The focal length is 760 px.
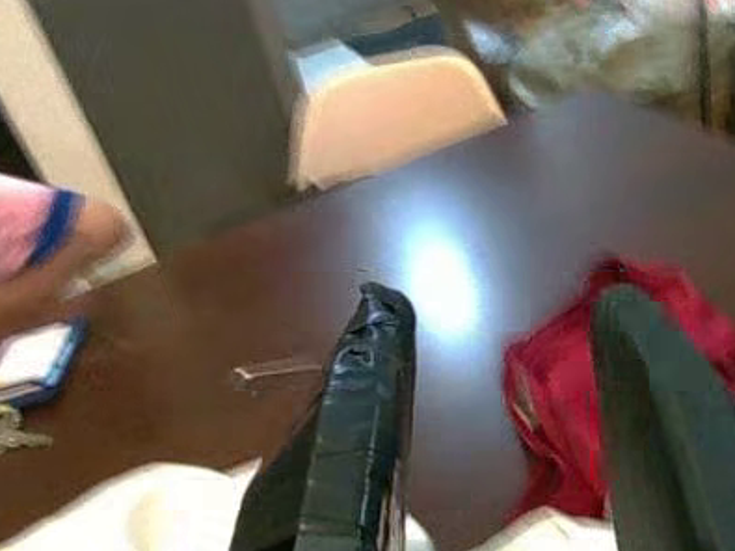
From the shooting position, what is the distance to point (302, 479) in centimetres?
7.1

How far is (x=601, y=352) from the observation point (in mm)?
89

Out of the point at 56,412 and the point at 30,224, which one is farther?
the point at 30,224

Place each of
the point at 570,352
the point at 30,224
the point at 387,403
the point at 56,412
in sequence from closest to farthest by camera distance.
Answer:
the point at 387,403 → the point at 570,352 → the point at 56,412 → the point at 30,224

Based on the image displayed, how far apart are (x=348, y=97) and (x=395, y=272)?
385 millimetres

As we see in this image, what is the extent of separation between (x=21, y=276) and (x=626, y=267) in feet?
1.979

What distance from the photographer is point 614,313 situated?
0.085 meters

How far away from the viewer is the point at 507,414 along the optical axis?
0.401 meters

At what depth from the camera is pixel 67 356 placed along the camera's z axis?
0.574 metres

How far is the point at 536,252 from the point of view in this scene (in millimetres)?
524

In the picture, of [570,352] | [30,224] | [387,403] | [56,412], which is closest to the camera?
[387,403]

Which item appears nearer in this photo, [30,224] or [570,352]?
[570,352]

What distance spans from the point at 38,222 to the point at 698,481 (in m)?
0.767

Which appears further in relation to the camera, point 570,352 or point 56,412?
point 56,412

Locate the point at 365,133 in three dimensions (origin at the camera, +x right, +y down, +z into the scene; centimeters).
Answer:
(-0.1, -16.6, 87.1)

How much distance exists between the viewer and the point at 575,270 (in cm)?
49.2

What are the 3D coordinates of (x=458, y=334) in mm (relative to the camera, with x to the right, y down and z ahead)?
(58, 37, 472)

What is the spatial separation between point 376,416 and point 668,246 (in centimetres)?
46.0

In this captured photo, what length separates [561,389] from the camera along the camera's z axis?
13.89 inches

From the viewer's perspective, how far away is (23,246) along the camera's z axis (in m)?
0.749

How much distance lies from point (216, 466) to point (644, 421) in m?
0.388

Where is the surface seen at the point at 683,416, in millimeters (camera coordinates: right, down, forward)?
(32, 14, 74)
